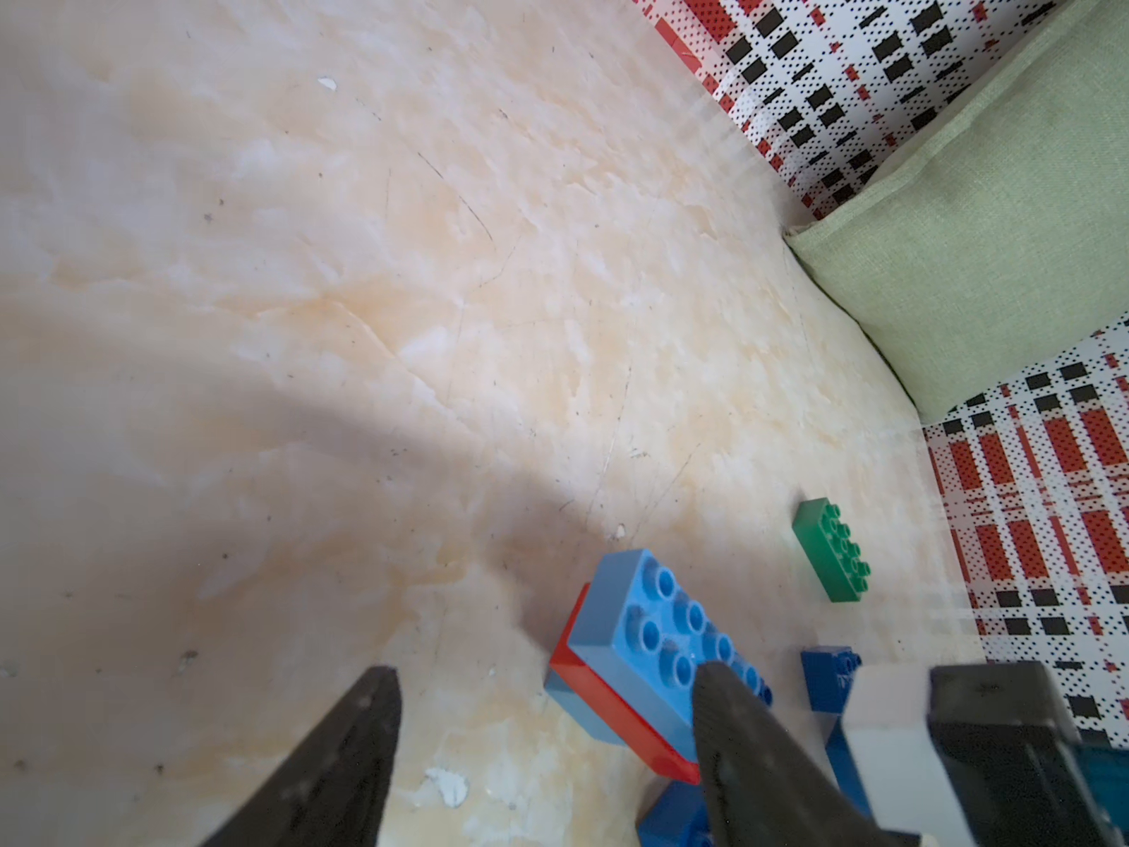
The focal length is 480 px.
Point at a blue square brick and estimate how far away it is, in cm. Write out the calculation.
Position in the image: (643, 633)
Edges: (616, 692), (705, 614)
Size in the image = √((705 - 616)² + (692 - 614)²) = 118 px
Real size ≈ 3.8 cm
Depth = focal length × real size / size in the image = 480 × 3.8 / 118 = 15.5 cm
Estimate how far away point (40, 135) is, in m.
0.130
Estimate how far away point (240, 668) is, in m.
0.125
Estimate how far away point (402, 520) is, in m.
0.164
